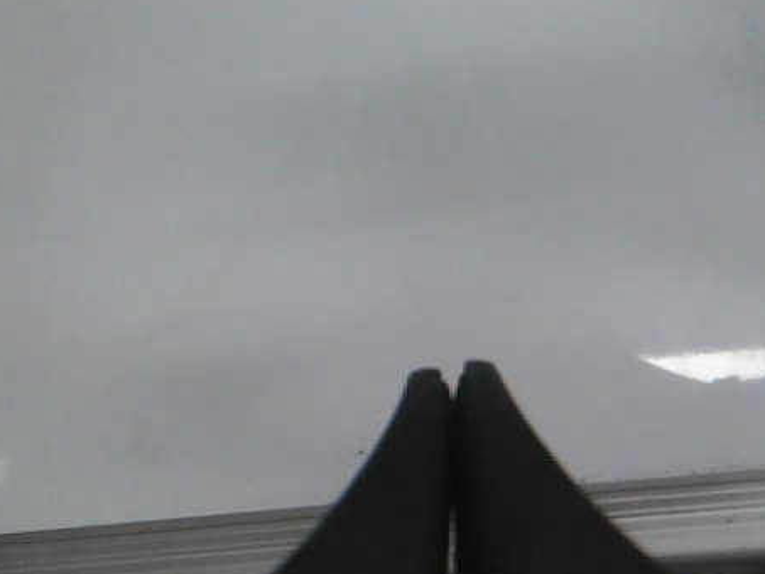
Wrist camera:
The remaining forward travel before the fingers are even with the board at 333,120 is 11.3 centimeters.
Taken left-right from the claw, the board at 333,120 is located 3.1 centimeters left.
